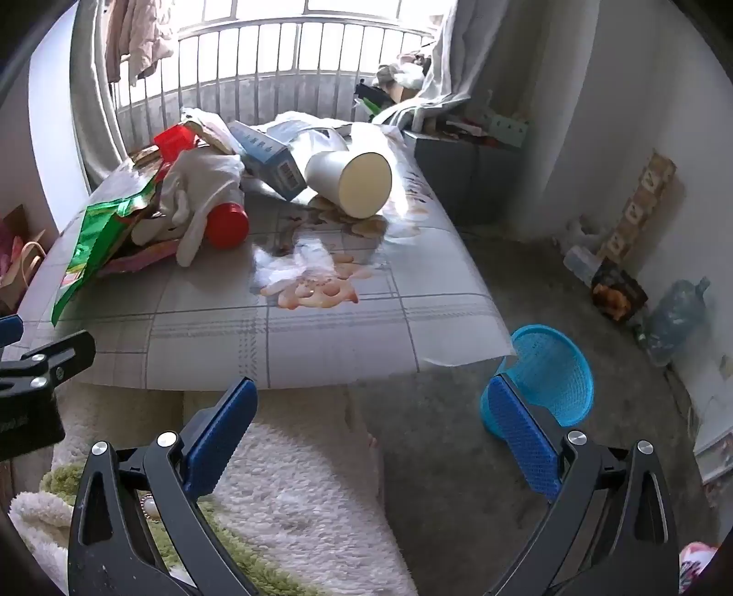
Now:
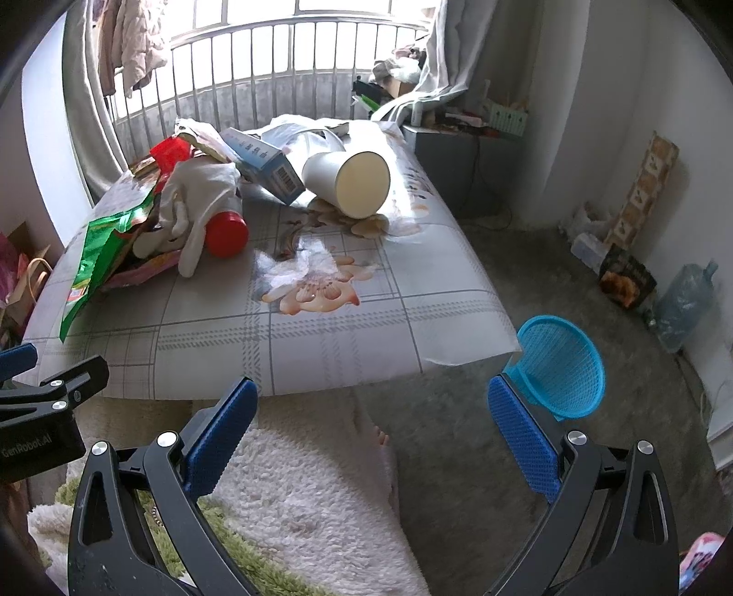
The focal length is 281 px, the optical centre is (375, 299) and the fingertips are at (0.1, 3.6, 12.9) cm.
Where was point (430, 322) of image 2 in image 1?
[428, 323]
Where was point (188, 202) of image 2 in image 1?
[190, 192]
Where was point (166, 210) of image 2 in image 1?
[167, 198]
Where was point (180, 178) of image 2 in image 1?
[183, 166]
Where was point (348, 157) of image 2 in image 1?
[352, 157]
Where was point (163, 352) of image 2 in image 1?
[157, 341]
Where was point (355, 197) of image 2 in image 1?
[358, 196]
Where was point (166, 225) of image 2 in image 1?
[166, 213]
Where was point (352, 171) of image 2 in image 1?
[355, 170]
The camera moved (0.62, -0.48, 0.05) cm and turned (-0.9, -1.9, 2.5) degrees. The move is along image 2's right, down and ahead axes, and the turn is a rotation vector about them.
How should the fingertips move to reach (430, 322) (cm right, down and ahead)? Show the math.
Match in image 1: (428, 323)
Lens distortion: small
With the camera's turn undone = (428, 323) rotated by (0.9, 1.9, -2.5) degrees = (439, 316)
Disparity in x = 439 - 430 = 9 px, too small to triangulate
Depth by eye ≈ 19.7 cm
Right of the camera = (x - centre x) × depth / focal length = (430 - 375) × 19.7 / 281 = 3.9 cm
Down from the camera = (y - centre y) × depth / focal length = (322 - 299) × 19.7 / 281 = 1.6 cm
From the fingertips = (right, down, depth) - fingertips = (3.9, 1.6, 19.7) - (0.1, 3.6, 12.9) = (3.8, -2.0, 6.8) cm
Between the fingers? no
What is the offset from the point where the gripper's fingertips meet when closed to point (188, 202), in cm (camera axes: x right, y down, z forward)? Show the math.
Match in image 1: (190, 192)
Lens distortion: too large to triangulate
Depth by eye ≈ 21.1 cm
Right of the camera ≈ -17.6 cm
Down from the camera ≈ -9.2 cm
From the fingertips = (right, down, depth) - fingertips = (-17.6, -9.2, 21.1) - (0.1, 3.6, 12.9) = (-17.7, -12.8, 8.2) cm
Between the fingers? no
